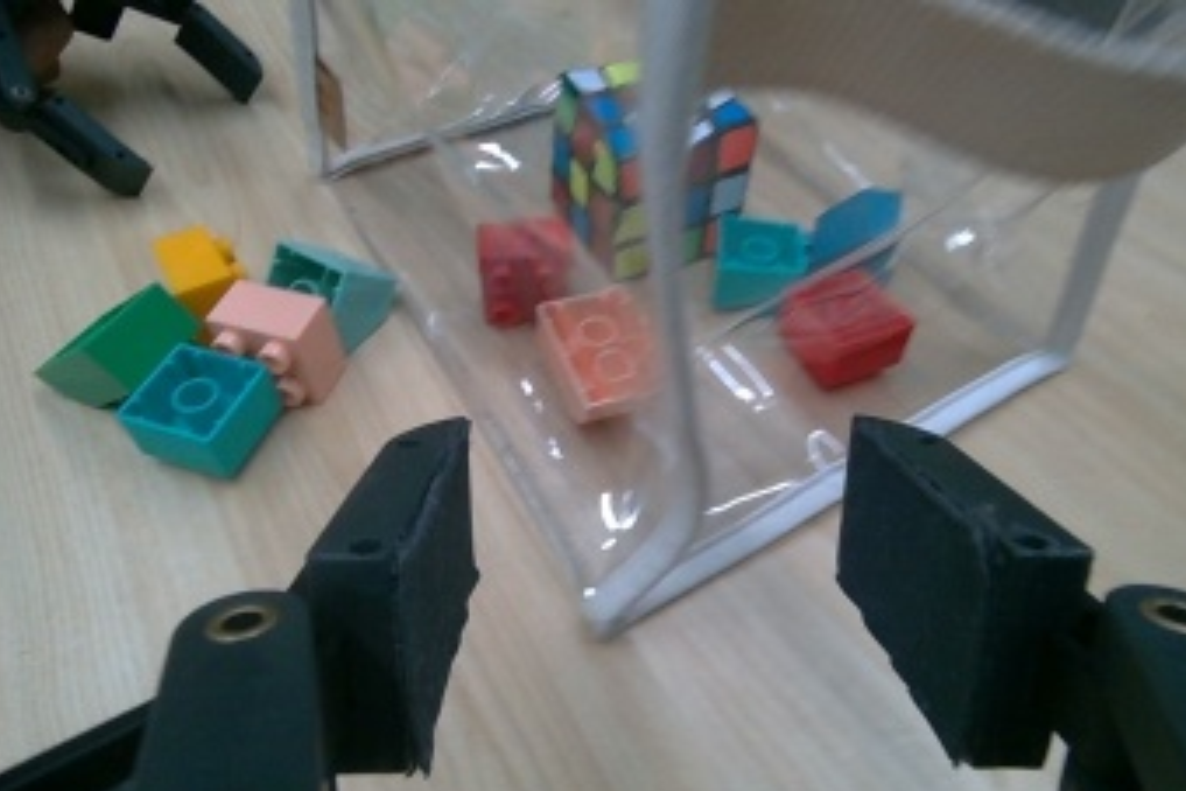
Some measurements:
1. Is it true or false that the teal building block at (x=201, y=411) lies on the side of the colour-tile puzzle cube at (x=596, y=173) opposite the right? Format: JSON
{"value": "true"}
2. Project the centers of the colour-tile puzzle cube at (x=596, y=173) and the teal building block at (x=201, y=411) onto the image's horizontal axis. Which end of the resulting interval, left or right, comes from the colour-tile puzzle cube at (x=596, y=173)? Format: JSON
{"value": "right"}
